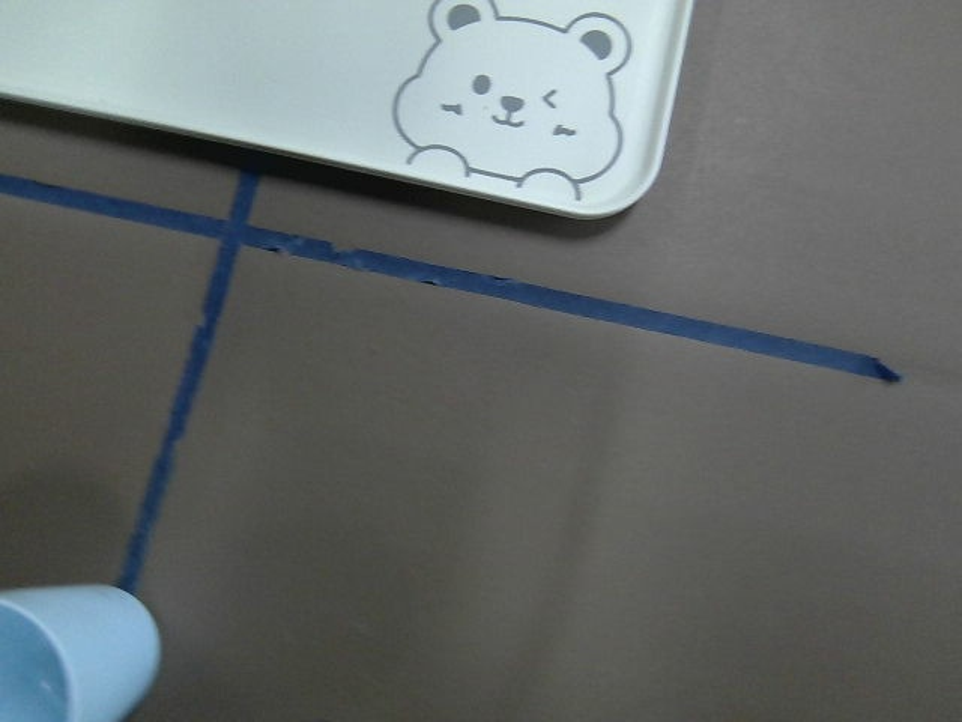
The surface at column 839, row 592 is 0 centimetres above the table.
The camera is 32 centimetres above the table.
